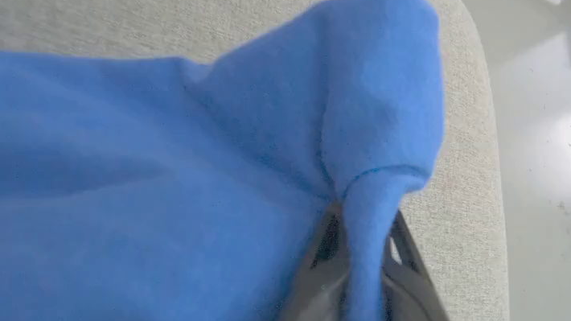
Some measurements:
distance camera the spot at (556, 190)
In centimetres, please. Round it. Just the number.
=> 83
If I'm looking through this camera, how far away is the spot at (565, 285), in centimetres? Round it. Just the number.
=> 76
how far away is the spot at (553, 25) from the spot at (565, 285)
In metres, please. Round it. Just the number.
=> 0.70
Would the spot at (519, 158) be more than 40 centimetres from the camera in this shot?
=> Yes.
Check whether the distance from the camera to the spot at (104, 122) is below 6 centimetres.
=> No.
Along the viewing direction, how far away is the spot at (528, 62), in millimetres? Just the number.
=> 916
